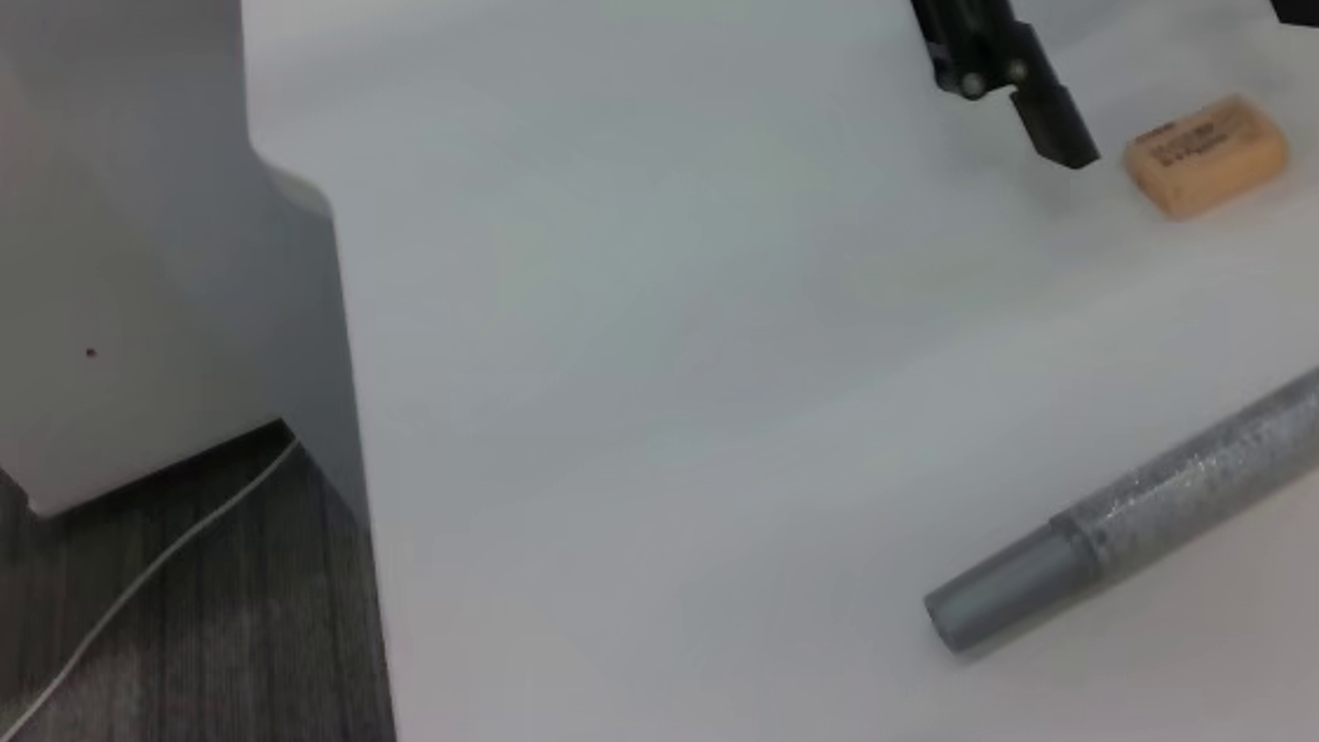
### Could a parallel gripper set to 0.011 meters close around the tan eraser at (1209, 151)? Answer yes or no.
no

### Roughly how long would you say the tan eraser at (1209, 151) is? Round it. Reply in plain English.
Looks like 0.04 meters.

